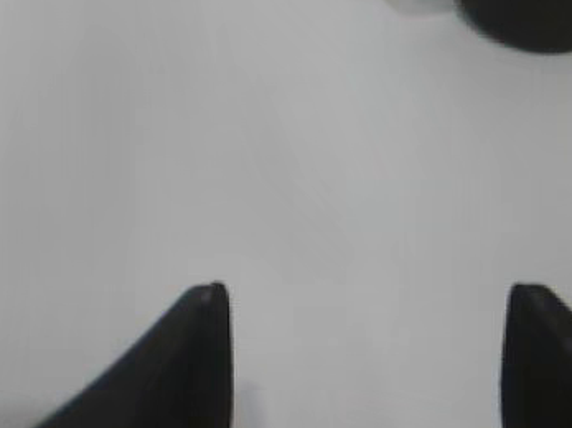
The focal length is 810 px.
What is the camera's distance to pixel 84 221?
0.361m

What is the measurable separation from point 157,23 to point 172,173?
9.9 centimetres

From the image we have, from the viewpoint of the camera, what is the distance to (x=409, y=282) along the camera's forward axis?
335 mm

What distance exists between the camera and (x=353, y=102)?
0.389m

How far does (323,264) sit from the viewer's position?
13.47 inches

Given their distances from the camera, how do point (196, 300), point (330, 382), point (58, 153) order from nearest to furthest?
point (196, 300) → point (330, 382) → point (58, 153)

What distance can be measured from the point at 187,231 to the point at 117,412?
27.0 centimetres

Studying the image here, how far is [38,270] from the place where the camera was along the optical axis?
349mm

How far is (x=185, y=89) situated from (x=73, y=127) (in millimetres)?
55

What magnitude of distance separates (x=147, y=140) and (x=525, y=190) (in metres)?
0.175

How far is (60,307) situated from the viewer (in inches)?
13.36

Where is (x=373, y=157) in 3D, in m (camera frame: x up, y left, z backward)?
(0.026, -0.040, -0.370)

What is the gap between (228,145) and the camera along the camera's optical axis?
379 mm

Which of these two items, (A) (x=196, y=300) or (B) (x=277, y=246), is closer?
(A) (x=196, y=300)

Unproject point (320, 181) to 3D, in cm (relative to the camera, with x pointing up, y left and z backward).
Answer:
(1.4, -1.6, -36.5)

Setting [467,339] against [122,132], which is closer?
[467,339]

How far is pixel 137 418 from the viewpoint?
0.085 meters

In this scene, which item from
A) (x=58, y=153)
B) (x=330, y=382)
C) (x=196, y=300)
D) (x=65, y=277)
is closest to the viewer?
(x=196, y=300)

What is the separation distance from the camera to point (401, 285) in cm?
33.4

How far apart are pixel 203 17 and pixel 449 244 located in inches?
7.24

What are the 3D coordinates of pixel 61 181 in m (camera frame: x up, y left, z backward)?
(0.015, 0.100, -0.373)

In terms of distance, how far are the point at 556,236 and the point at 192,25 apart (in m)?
0.214

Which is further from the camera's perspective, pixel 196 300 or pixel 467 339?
pixel 467 339
